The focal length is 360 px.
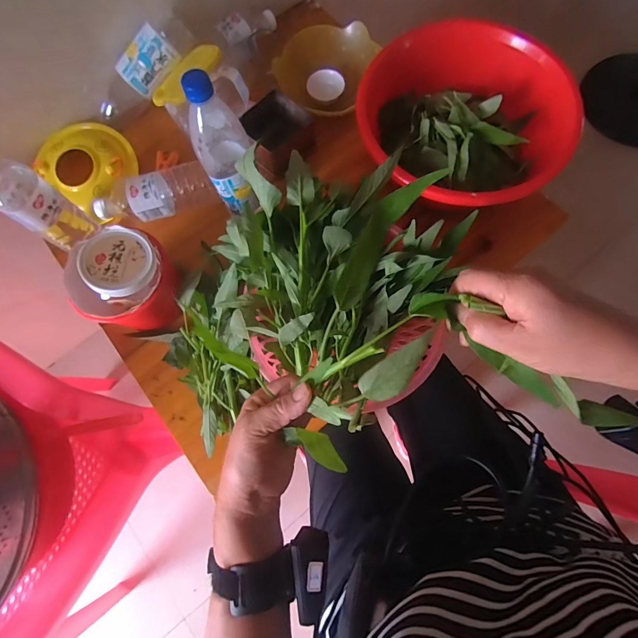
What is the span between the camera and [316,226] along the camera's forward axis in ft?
1.546

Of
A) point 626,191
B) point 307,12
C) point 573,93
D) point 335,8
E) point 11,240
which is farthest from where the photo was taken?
point 335,8

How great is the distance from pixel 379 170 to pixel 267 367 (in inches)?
11.03

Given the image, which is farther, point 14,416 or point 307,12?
point 307,12

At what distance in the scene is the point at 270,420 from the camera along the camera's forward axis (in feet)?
1.002

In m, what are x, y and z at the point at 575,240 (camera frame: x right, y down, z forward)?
(1.238, -0.379, 1.736)

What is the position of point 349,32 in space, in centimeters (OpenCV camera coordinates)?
(5.0, -47.6, 59.8)

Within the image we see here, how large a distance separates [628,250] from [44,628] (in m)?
2.271

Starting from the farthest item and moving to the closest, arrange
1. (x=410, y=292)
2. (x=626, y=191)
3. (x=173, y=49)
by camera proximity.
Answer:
(x=626, y=191) > (x=173, y=49) > (x=410, y=292)

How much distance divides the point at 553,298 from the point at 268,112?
0.570 m

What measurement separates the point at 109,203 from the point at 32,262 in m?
0.576

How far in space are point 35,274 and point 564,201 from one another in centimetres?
208.5

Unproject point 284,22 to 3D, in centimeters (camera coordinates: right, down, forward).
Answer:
(-6.6, -56.8, 68.9)

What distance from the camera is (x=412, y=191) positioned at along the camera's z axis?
0.910ft

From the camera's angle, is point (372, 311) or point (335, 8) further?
point (335, 8)

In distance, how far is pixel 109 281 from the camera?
435mm

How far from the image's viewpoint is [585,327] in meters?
0.225

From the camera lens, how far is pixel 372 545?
0.400m

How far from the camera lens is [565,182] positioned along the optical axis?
1632 mm

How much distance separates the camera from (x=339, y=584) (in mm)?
435

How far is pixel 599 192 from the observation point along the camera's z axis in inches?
62.14

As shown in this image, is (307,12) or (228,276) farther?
(307,12)

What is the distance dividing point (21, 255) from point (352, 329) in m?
0.963
